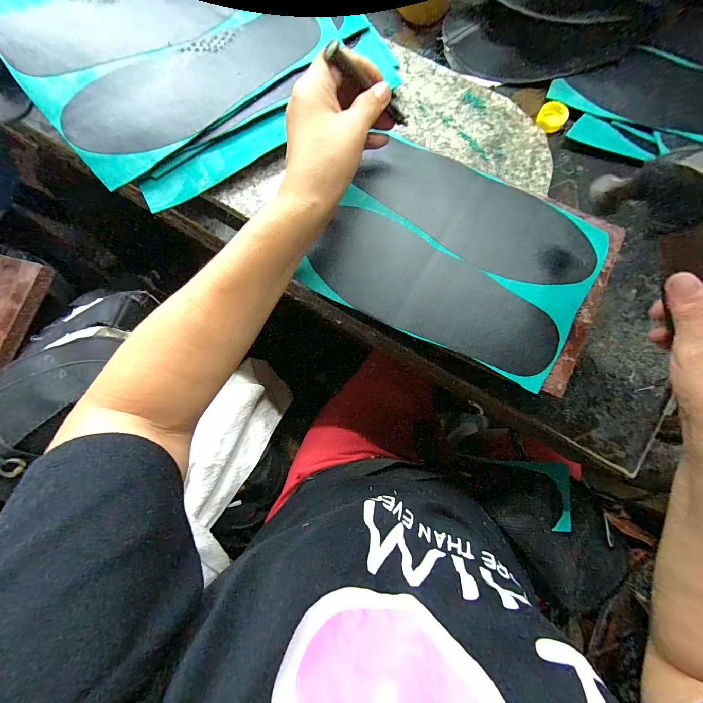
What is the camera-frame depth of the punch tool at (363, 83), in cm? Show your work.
Opposite edges: (326, 46), (399, 125)
Real size across the line of sight ≈ 8.6 cm
Apparent size = √((399 − 326)² + (125 − 46)²) = 108 px
Focal length ≈ 320 px
Depth = focal length × real size ÷ apparent size = 320 × 8.6 ÷ 108 = 25.5 cm
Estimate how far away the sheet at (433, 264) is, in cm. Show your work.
Opposite edges: (339, 208), (576, 317)
Real size across the line of sight ≈ 24.6 cm
Apparent size = √((576 − 339)² + (317 − 208)²) = 261 px
Depth = focal length × real size ÷ apparent size = 320 × 24.6 ÷ 261 = 30.2 cm
